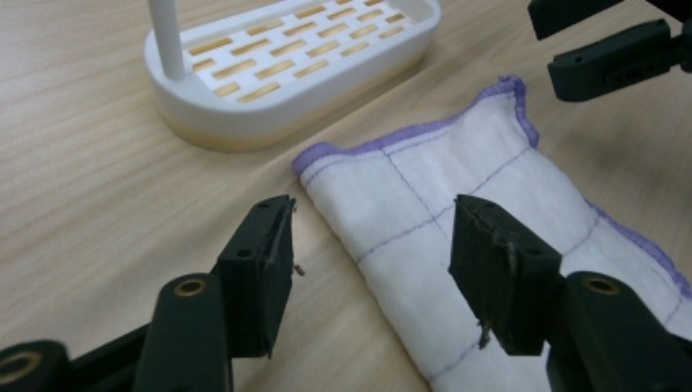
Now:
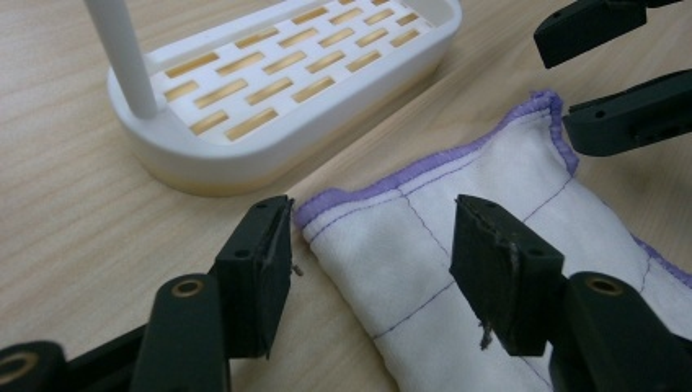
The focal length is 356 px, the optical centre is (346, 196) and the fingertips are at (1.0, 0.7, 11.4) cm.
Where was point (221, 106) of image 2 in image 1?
[234, 79]
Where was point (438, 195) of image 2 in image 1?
[416, 156]
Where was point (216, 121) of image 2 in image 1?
[230, 91]
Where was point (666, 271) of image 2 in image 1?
[613, 228]
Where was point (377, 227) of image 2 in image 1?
[363, 175]
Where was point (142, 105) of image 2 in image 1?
[174, 67]
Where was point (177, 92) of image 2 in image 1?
[197, 66]
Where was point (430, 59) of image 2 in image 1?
[412, 50]
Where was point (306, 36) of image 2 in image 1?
[306, 28]
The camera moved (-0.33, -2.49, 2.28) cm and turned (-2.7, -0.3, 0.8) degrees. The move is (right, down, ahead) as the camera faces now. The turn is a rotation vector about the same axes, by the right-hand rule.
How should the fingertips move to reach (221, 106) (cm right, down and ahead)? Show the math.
Same point in image 1: (234, 79)
Lens distortion: small
With the camera's turn undone = (234, 79) rotated by (2.7, 0.3, -0.8) degrees = (232, 62)
Disparity in y = 62 − 106 = -44 px
Pixels from centre = 62 − 196 = -134 px
Depth = (focal length × move down − pixels from centre × move ahead) / disparity = (356 × (-2.49) − (-134) × 2.28) / (-44) = (-886.44 − (-305.52)) / (-44) = -580.92 / (-44) = 13.2 cm
Right of the camera = (x − centre x) × depth / focal length = (221 − 346) × 13.2 / 356 = -4.6 cm
Down from the camera = (y − centre y) × depth / focal length = (106 − 196) × 13.2 / 356 = -3.3 cm
Offset = (right, down, depth) − fingertips = (-4.6, -3.3, 13.2) − (1.0, 0.7, 11.4) = (-5.6, -4.0, 1.8) cm
Between the fingers? no
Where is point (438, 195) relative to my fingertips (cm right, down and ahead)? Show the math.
Same point in image 1: (416, 156)
Lens distortion: small
With the camera's turn undone = (416, 156) rotated by (2.7, 0.3, -0.8) degrees = (418, 138)
Disparity in y = 138 − 195 = -57 px
Pixels from centre = 138 − 196 = -58 px
Depth = (focal length × move down − pixels from centre × move ahead) / disparity = (356 × (-2.49) − (-58) × 2.28) / (-57) = (-886.44 − (-132.24)) / (-57) = -754.2 / (-57) = 13.2 cm
Right of the camera = (x − centre x) × depth / focal length = (438 − 346) × 13.2 / 356 = 3.4 cm
Down from the camera = (y − centre y) × depth / focal length = (195 − 196) × 13.2 / 356 = 0.0 cm
Offset = (right, down, depth) − fingertips = (3.4, 0.0, 13.2) − (1.0, 0.7, 11.4) = (2.4, -0.7, 1.8) cm
Between the fingers? no
